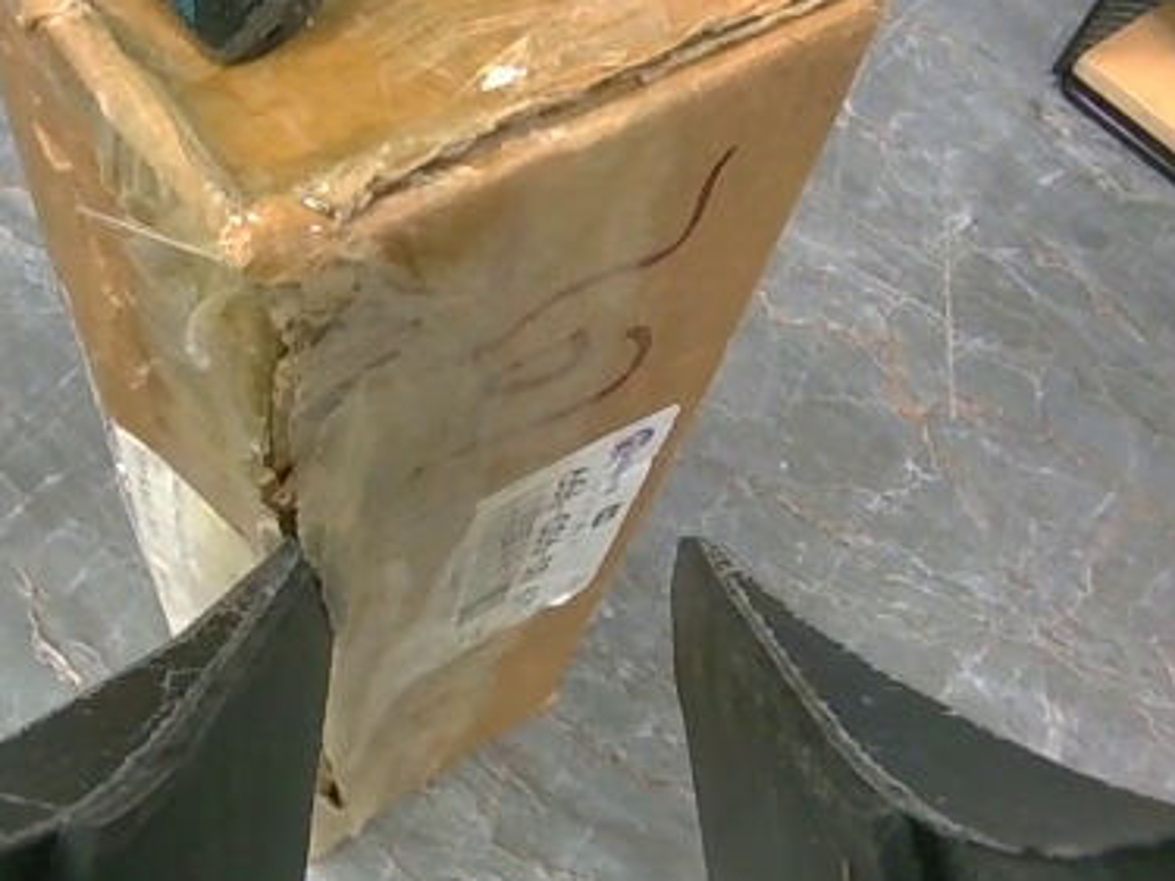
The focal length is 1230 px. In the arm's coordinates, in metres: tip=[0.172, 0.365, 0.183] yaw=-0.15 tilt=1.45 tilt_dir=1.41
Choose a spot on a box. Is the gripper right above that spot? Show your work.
Box: at (412, 274)
Where the gripper would land: (454, 874)
Error right in the picture ≈ -0.013 m
Error up in the picture ≈ 0.003 m
Picture right, in the arm's axes = (cos(yaw), sin(yaw)) = (cos(-0.15), sin(-0.15)) = (0.989, -0.149)
Picture up, in the arm's axes = (-sin(yaw), cos(yaw)) = (0.149, 0.989)
Move = error right * picture right + error up * picture up = -0.013 * (0.989, -0.149) + 0.003 * (0.149, 0.989) = (-0.012, 0.005) m
New position = tip + move = (0.172, 0.365) + (-0.012, 0.005) = (0.160, 0.370) m
Distance to move = sqrt((-0.012)^2 + 0.005^2) = 0.013 m
Lined up (within 0.02 m)? 0.013 < 0.02, so yes
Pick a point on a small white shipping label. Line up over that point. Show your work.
Small white shipping label: at (537, 547)
Where the gripper would land: (454, 874)
Error right in the picture ≈ 0.008 m
Error up in the picture ≈ 0.022 m
Picture right, in the arm's axes = (cos(yaw), sin(yaw)) = (cos(-0.15), sin(-0.15)) = (0.989, -0.149)
Picture up, in the arm's axes = (-sin(yaw), cos(yaw)) = (0.149, 0.989)
Move = error right * picture right + error up * picture up = 0.008 * (0.989, -0.149) + 0.022 * (0.149, 0.989) = (0.011, 0.021) m
New position = tip + move = (0.172, 0.365) + (0.011, 0.021) = (0.183, 0.386) m
Distance to move = sqrt(0.011^2 + 0.021^2) = 0.024 m
Lined up already (within 0.02 m)? 0.024 >= 0.02, so no
